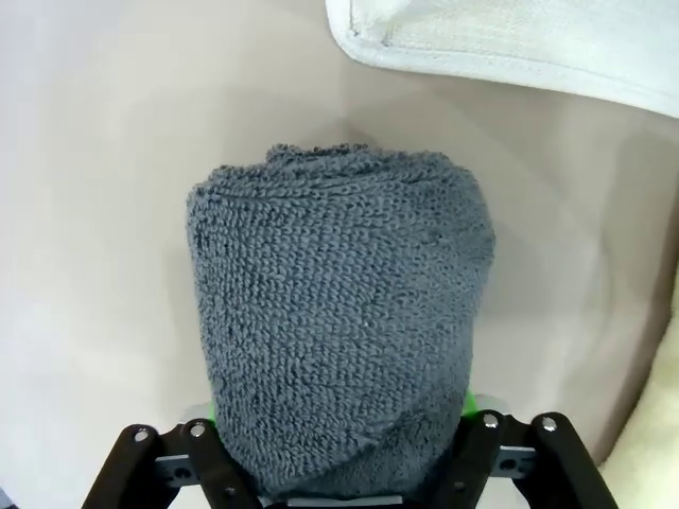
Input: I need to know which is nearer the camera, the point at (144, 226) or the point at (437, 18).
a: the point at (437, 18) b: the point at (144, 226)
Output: a
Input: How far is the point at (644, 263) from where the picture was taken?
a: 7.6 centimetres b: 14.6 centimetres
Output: b
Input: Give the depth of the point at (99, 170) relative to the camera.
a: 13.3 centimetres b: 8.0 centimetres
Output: a
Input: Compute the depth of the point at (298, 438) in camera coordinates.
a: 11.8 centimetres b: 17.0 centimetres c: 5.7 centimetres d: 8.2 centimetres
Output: d
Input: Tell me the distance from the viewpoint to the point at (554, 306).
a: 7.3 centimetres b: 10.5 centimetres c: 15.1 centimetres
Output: c
